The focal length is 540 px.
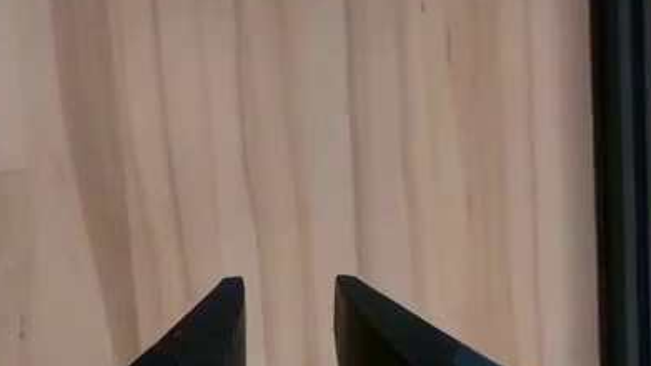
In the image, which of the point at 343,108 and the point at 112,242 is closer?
the point at 112,242

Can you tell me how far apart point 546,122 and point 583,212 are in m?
0.05

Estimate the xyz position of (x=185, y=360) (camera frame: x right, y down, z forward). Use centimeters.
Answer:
(-1.8, 2.3, 6.6)

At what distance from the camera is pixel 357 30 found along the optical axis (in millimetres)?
282

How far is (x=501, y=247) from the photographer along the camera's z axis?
1.001 ft

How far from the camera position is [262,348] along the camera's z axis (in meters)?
0.28

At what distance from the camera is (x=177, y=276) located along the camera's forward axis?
265 millimetres

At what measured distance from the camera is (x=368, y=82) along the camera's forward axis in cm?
28.4

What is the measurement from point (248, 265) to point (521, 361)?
162 mm

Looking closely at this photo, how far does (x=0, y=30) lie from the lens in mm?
241

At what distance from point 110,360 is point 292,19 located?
198 millimetres

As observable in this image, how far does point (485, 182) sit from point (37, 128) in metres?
0.23

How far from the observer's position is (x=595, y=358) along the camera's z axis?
12.63 inches

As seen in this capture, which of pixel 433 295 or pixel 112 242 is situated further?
pixel 433 295

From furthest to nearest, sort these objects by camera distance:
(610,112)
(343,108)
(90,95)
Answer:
(610,112) → (343,108) → (90,95)

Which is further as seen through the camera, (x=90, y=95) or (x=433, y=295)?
(x=433, y=295)

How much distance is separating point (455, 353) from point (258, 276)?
0.687 ft

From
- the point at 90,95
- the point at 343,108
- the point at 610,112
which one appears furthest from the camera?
the point at 610,112

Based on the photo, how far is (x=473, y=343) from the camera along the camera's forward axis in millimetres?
304

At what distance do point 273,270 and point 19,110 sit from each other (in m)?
0.15

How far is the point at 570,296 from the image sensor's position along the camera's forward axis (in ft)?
1.03

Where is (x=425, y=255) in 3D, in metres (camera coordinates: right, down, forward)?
(0.052, 0.039, 0.295)

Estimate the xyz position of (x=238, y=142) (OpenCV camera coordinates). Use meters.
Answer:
(-0.045, -0.021, 0.270)
